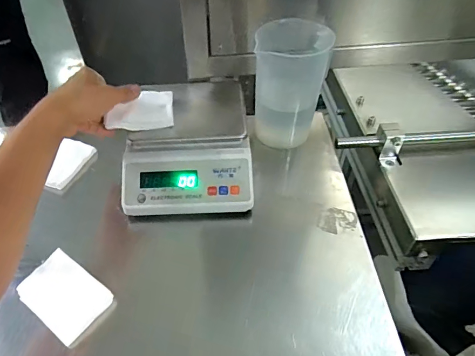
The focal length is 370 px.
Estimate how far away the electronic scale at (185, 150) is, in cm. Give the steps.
Opposite edges: (187, 84), (187, 214)
True size ≈ 20.6 cm
Size in pixels = 214 − 84 = 130 px
Distance from the camera = focal length × true size / size in pixels = 370 × 20.6 / 130 = 58.6 cm
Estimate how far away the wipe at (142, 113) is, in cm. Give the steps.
Opposite edges: (104, 116), (173, 113)
True size ≈ 10.2 cm
Size in pixels = √((173 − 104)² + (116 − 113)²) = 69 px
Distance from the camera = focal length × true size / size in pixels = 370 × 10.2 / 69 = 54.7 cm
